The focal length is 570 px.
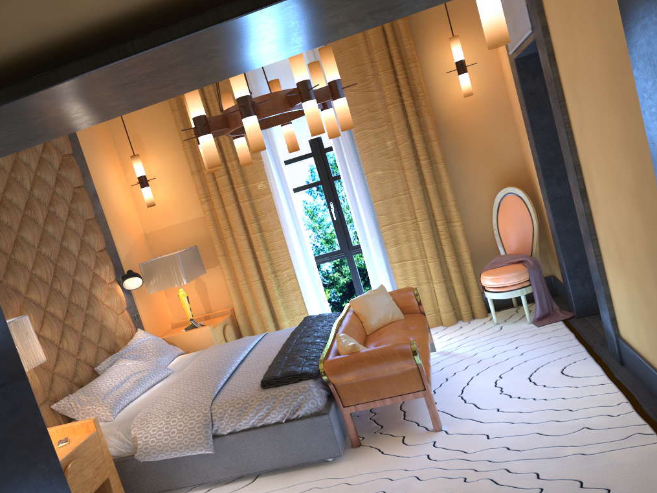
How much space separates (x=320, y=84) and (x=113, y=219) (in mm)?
2726

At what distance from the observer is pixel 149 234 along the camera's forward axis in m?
6.09

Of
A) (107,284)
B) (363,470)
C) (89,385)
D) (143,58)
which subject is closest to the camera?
(143,58)

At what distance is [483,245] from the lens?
18.3 feet

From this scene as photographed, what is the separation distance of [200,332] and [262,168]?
169 centimetres

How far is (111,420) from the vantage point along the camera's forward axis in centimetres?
388

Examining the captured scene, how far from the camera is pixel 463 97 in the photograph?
5383mm

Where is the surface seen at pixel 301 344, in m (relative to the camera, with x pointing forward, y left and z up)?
(4.10, 0.19, -0.70)

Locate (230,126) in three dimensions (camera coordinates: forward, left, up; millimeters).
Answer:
(3606, 615, 748)

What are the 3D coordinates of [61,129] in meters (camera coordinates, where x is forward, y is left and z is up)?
(2.02, 0.94, 0.41)

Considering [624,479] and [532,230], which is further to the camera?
[532,230]

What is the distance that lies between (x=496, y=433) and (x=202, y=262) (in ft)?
12.1

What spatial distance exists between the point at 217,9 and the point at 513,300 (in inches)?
183

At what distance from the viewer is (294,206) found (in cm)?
571

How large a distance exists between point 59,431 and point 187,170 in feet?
10.1

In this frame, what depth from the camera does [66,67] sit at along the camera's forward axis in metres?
1.48

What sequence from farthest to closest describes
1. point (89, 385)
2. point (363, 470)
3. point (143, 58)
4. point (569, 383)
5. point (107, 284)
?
point (107, 284) → point (89, 385) → point (569, 383) → point (363, 470) → point (143, 58)

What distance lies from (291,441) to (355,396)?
48cm

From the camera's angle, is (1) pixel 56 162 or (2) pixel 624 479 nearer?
(2) pixel 624 479

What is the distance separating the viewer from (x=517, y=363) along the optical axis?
4.18 m

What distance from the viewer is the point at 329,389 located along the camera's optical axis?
370 centimetres

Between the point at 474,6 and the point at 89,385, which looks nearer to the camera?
the point at 89,385

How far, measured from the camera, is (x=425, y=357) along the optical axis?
381cm
